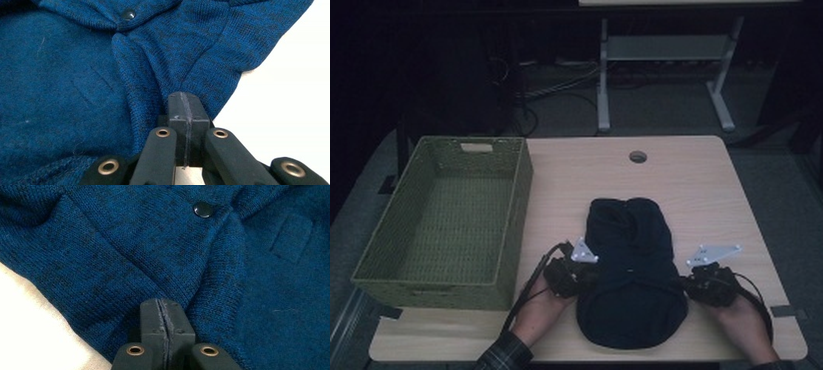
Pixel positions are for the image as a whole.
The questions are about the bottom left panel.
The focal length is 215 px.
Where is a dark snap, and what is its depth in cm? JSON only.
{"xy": [202, 209], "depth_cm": 13.4}
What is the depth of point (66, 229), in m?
0.121
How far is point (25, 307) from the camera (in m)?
0.117
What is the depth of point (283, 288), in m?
0.128
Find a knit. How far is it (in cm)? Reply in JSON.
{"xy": [250, 283], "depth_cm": 11.8}
